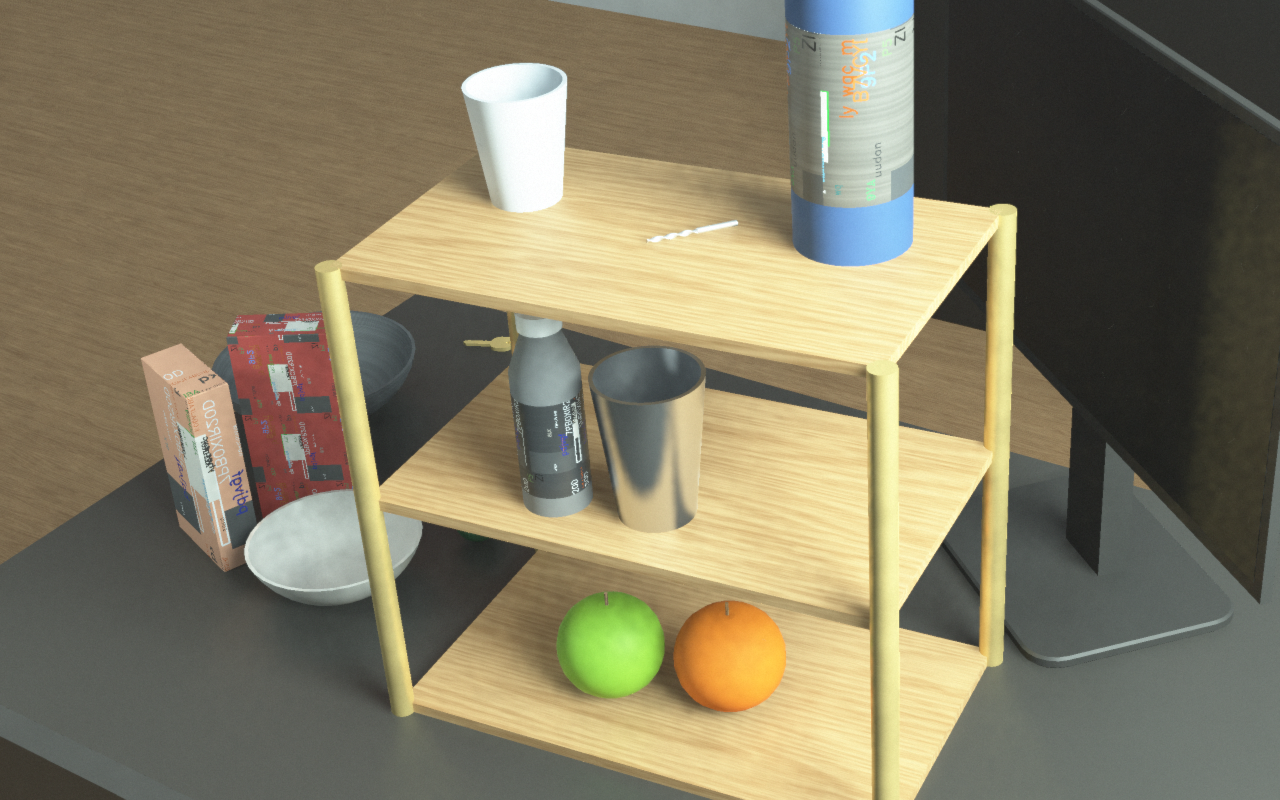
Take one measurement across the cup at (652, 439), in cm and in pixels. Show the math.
Real size ≈ 6.4 cm
Edges: (601, 439), (701, 439)
Size in pixels = 701 − 601 = 100 px
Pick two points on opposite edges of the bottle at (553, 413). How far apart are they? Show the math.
Real size ≈ 4.6 cm
Edges: (513, 417), (584, 410)
Size in pixels = √((584 − 513)² + (417 − 410)²) = 71 px
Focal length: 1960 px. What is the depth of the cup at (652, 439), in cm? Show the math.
Depth = focal length × real size / size in pixels = 1960 × 6.4 / 100 = 125.4 cm
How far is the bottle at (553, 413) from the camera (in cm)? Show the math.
Depth = focal length × real size / size in pixels = 1960 × 4.6 / 71 = 127.0 cm
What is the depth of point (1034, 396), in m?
3.46
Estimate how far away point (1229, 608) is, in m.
1.46
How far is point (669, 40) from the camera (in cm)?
511.3
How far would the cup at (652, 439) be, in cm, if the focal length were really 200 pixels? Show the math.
Depth = focal length × real size / size in pixels = 200 × 6.4 / 100 = 12.8 cm
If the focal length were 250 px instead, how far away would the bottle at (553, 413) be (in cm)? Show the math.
Depth = focal length × real size / size in pixels = 250 × 4.6 / 71 = 16.2 cm
